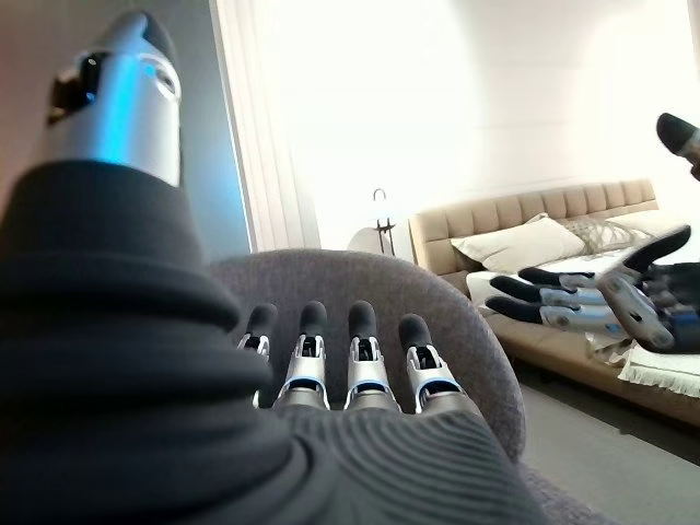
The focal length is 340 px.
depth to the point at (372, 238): 199 cm
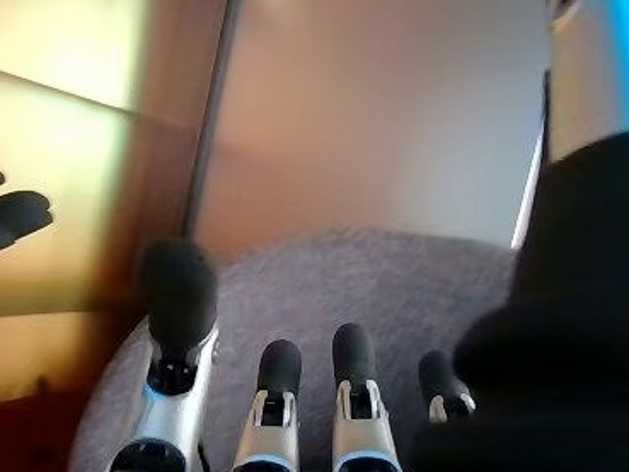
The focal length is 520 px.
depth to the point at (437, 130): 100 cm
